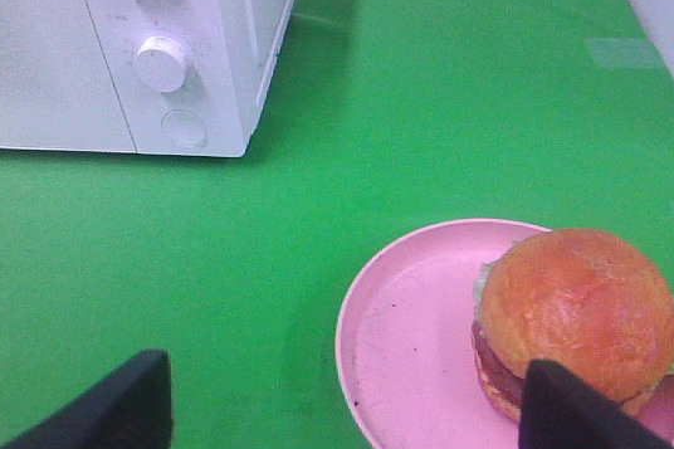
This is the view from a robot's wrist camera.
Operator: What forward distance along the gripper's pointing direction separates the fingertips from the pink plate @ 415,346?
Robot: Approximately 0.248 metres.
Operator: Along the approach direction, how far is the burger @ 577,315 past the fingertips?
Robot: 0.153 metres from the fingertips.
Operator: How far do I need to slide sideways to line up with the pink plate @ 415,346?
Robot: Around 0.046 metres to the right.
